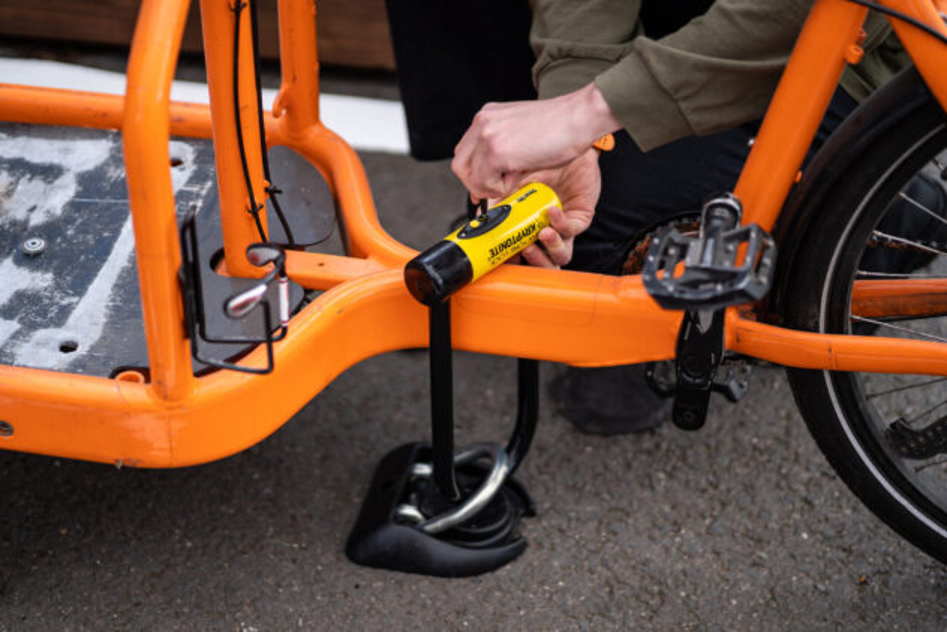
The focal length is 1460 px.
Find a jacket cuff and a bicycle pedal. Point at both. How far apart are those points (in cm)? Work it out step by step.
Jacket cuff: pixel (642, 104), depth ≈ 121.9 cm
Bicycle pedal: pixel (710, 261), depth ≈ 114.5 cm
Gap across the image ≈ 14.2 cm
Depth gap = 121.9 - 114.5 = 7.4 cm
Distance = √(gap across the image² + depth gap²) = √(14.2² + 7.4²) = 16.0 cm
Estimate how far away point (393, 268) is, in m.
1.30
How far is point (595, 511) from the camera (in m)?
1.51
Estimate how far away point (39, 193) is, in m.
1.45
